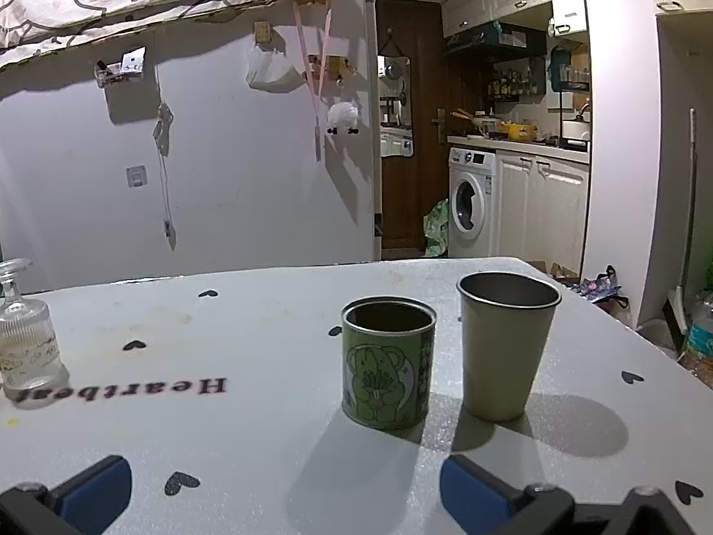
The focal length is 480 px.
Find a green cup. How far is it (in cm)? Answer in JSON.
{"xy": [377, 350], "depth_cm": 33.5}
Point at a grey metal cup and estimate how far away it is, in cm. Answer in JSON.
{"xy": [507, 310], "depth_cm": 30.5}
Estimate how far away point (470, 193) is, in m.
2.805
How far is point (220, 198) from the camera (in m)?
1.268
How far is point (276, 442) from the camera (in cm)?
35.3
